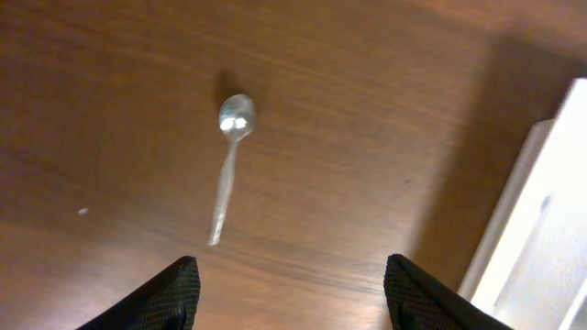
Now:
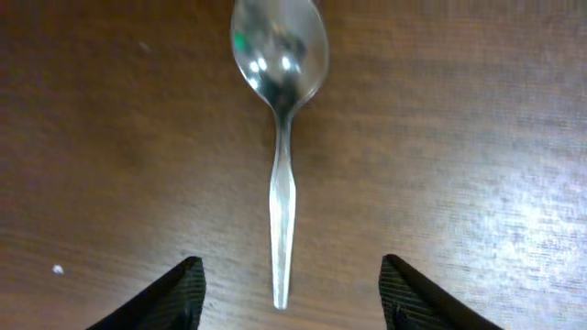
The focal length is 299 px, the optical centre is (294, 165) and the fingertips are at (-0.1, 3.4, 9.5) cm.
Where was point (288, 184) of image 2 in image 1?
[230, 175]
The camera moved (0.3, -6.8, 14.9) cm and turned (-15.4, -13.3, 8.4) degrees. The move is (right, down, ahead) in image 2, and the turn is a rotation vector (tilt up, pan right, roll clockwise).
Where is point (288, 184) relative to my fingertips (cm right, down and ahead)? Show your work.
Same point in image 1: (230, 175)
Lens distortion: small
Without the rotation = (230, 175) rotated by (15.4, 13.3, -8.4) degrees = (296, 98)
Parallax in y = 98 - 184 = -86 px
Pixels from centre = 98 - 165 = -67 px
Depth = (focal length · move down - pixels from centre · move ahead) / parallax = (299 · (-6.8) - (-67) · 14.9) / (-86) = (-2033.2 - (-998.3)) / (-86) = -1034.9 / (-86) = 12.0 cm
Right of the camera = (x - centre x) · depth / focal length = (288 - 294) · 12.0 / 299 = -0.2 cm
Down from the camera = (y - centre y) · depth / focal length = (184 - 165) · 12.0 / 299 = 0.8 cm
Offset = (right, down, depth) - fingertips = (-0.2, 0.8, 12.0) - (-0.1, 3.4, 9.5) = (-0.1, -2.6, 2.5) cm
Would closing now pinch that exact spot? no
